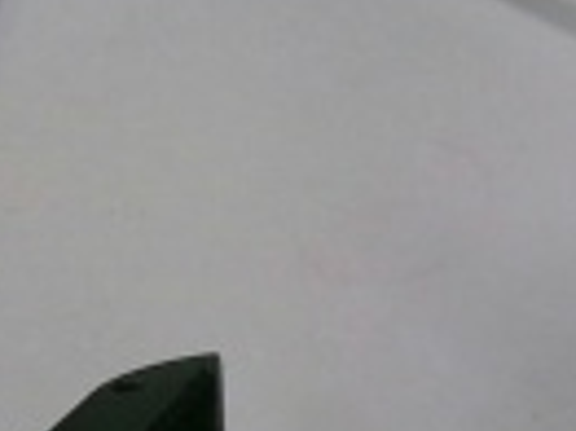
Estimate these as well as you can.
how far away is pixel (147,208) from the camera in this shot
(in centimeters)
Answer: That's 20.5 cm.
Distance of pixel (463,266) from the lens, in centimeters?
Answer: Pixel (463,266) sits about 16.9 cm away.
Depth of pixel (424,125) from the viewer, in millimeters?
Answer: The depth is 200 mm.
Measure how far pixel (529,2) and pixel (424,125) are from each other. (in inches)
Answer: roughly 1.8 in
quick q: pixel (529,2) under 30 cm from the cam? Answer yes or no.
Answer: Yes.
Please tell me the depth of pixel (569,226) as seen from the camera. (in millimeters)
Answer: Its depth is about 169 mm.
